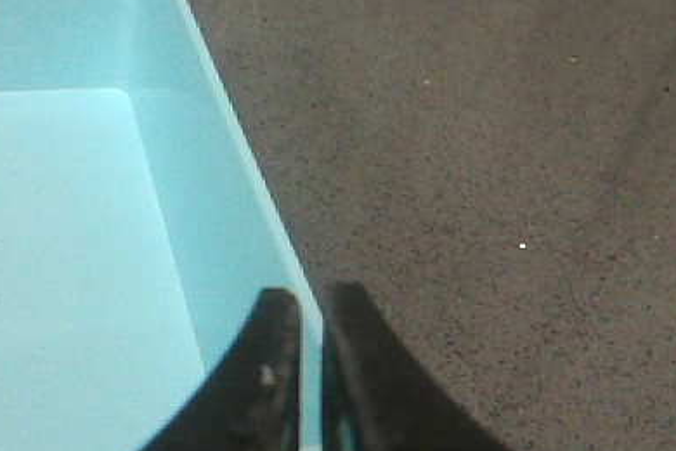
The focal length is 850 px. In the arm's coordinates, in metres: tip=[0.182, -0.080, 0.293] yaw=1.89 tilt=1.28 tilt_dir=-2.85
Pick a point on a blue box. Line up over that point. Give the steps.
Blue box: pixel (18, 228)
Going straight down, the gripper lands: below the image
Error right in the image ≈ -0.109 m
Error up in the image ≈ 0.213 m
Image right, in the arm's axes = (cos(yaw), sin(yaw)) = (cos(1.89), sin(1.89)) = (-0.314, 0.949)
Image up, in the arm's axes = (-sin(yaw), cos(yaw)) = (-0.949, -0.314)
Move = error right × image right + error up × image up = -0.109 × (-0.314, 0.949) + 0.213 × (-0.949, -0.314) = (-0.168, -0.170) m
Goal = tip + move = (0.182, -0.080) + (-0.168, -0.170) = (0.014, -0.250) m
Distance to move = √((-0.168)² + (-0.170)²) = 0.239 m
Lined up before moving (within 0.02 m)? 0.239 ≥ 0.02, so no
